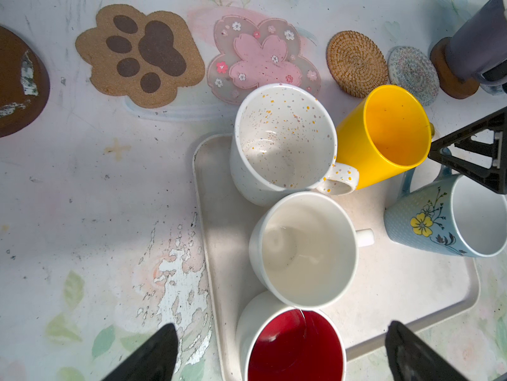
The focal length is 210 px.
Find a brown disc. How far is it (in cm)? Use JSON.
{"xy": [452, 83], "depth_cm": 37.7}
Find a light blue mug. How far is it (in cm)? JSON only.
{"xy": [446, 221], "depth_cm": 20.4}
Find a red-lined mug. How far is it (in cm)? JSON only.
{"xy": [294, 346], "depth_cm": 23.7}
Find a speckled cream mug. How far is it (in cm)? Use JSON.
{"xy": [284, 142], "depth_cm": 25.8}
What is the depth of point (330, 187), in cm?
22.9
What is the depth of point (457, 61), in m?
0.357
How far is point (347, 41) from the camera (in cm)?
33.1
